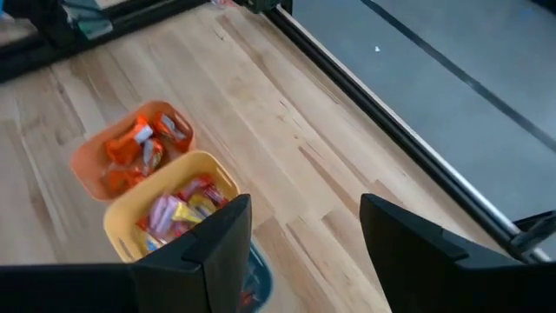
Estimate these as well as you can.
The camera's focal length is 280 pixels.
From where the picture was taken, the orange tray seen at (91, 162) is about 40.3 cm away.
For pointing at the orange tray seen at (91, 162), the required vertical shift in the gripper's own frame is down.
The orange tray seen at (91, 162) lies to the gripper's left.
